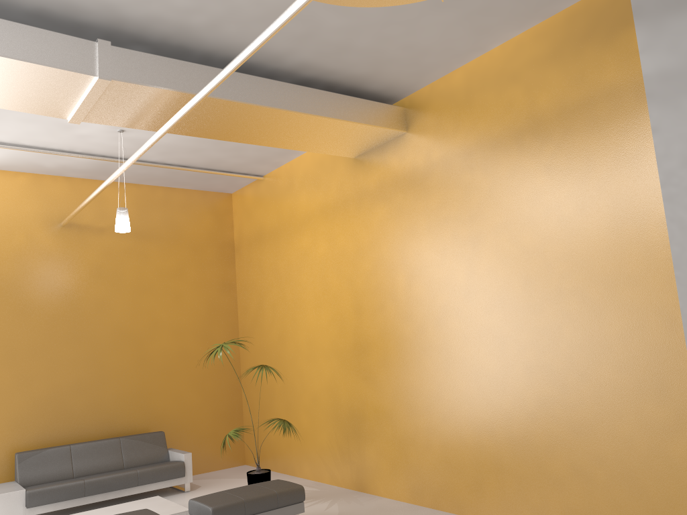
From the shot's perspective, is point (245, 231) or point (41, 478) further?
point (245, 231)

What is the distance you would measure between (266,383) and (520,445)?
465 centimetres

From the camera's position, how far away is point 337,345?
25.2 ft

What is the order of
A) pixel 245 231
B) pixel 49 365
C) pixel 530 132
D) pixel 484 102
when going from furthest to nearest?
pixel 245 231 → pixel 49 365 → pixel 484 102 → pixel 530 132

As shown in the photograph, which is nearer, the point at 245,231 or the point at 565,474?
the point at 565,474

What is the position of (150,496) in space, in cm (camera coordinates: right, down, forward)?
(-254, 315, 784)

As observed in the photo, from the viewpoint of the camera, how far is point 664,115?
14.8 ft

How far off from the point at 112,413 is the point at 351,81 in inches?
226

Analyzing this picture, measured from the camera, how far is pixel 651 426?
14.7 ft

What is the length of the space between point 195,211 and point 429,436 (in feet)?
18.0

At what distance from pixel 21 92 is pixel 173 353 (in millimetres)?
5129

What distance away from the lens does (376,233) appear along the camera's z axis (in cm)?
711

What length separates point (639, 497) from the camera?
14.9 ft

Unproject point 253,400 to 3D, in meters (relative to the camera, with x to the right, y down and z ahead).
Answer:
(-1.42, 2.26, 9.40)

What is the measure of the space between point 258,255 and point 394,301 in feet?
10.7

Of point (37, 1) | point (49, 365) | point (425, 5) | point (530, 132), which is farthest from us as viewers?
point (49, 365)

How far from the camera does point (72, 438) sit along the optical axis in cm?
813

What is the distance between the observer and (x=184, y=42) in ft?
17.2

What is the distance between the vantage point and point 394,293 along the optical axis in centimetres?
682

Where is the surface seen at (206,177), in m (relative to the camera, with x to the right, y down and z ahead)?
(-2.11, -1.24, 9.20)

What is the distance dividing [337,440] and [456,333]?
2.54 metres

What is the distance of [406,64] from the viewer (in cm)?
596
